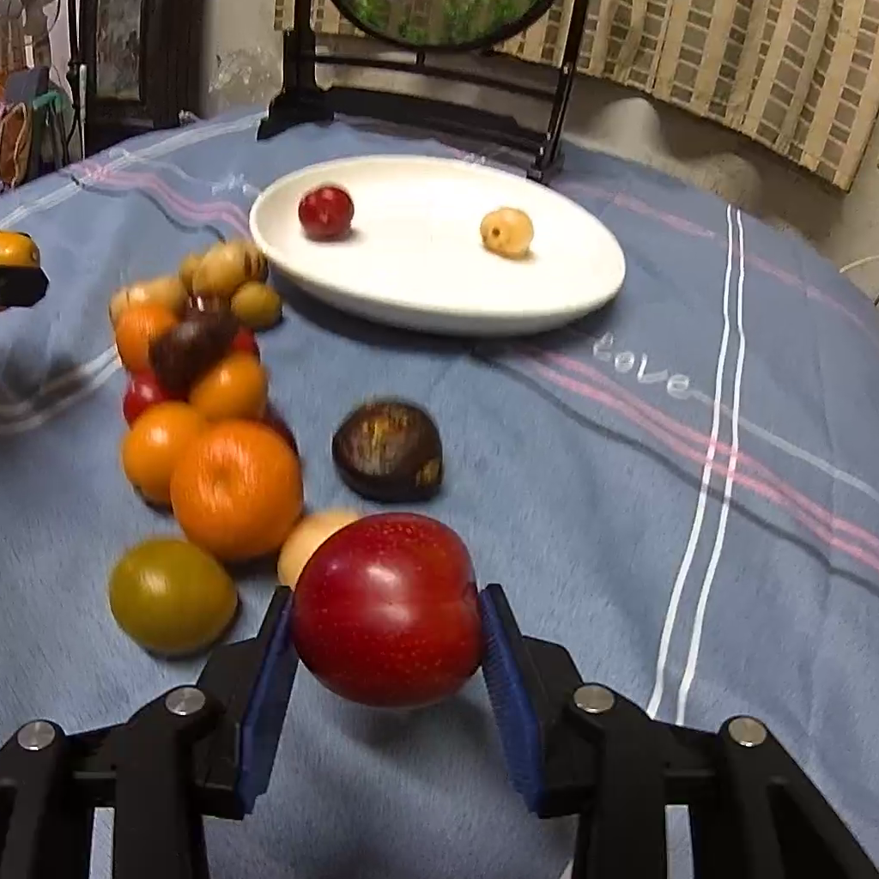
Q1. What's the actual width across the red fruit @ (387, 616)? (in cm) Digits only.
A1. 3.6

Q2. Which sits further from the lens, the yellow fruit @ (172, 597) or the red fruit @ (387, 616)?
A2. yellow fruit

